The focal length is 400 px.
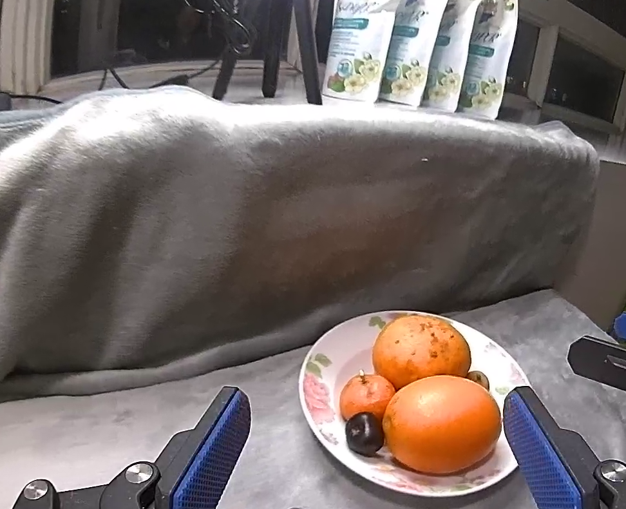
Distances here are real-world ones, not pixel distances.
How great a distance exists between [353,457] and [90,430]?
0.197 metres

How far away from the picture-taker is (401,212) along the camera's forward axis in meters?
0.317

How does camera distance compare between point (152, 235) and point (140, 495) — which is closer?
point (140, 495)

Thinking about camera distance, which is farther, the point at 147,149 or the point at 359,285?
the point at 359,285

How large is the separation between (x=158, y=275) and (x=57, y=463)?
0.531 feet

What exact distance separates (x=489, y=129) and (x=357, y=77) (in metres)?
0.181

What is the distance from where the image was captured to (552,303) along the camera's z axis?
41.0cm

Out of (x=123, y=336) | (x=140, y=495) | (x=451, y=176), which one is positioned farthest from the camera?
(x=451, y=176)

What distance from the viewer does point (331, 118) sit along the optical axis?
276 millimetres

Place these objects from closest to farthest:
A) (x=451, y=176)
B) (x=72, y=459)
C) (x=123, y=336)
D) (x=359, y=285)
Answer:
(x=72, y=459)
(x=123, y=336)
(x=451, y=176)
(x=359, y=285)

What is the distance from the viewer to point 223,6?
27.4 cm

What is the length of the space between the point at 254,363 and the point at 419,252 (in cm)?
17.5

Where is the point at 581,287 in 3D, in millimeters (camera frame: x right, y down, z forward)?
(415, 45, 514)

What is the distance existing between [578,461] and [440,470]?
16.1cm

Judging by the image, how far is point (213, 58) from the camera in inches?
37.18

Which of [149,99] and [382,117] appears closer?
[149,99]

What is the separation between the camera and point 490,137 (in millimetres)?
319

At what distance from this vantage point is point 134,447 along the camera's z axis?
237 millimetres

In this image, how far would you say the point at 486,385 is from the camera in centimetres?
27.2

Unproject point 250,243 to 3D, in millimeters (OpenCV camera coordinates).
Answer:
(-44, -8, 276)

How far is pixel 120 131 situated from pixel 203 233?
90 millimetres

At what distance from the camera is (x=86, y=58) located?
31.92 inches

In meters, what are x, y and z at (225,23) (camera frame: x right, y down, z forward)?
(-0.079, -0.192, 0.286)
